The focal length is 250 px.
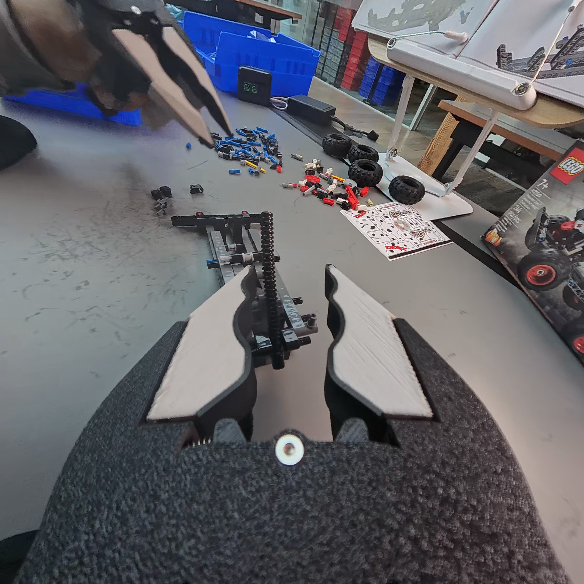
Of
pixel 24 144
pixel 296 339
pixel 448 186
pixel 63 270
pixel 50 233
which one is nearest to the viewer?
pixel 296 339

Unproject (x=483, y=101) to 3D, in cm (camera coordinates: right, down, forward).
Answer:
(23.9, -23.9, 30.7)

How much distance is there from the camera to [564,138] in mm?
1311

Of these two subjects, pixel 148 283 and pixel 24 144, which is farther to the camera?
pixel 24 144

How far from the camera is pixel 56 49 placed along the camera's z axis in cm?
22.3

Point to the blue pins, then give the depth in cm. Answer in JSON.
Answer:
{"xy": [249, 148], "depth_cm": 41.4}

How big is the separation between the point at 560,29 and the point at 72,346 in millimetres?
522

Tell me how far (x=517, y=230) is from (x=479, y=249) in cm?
4.7

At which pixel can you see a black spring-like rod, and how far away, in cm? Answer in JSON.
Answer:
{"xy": [270, 284], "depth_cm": 13.8}

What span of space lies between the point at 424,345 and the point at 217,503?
0.072 metres

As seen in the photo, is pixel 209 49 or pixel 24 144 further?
pixel 209 49

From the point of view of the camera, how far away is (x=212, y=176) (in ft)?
1.113

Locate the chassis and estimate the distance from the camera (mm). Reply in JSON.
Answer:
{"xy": [240, 246], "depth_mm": 218}

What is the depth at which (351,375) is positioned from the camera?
7.2cm

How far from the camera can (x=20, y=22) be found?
0.209 m

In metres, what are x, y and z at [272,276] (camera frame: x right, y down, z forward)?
(-0.011, -0.009, 0.139)

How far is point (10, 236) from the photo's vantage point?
211 mm

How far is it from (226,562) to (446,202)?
1.713ft

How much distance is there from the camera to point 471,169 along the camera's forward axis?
9.560ft

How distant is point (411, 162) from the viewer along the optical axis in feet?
8.616
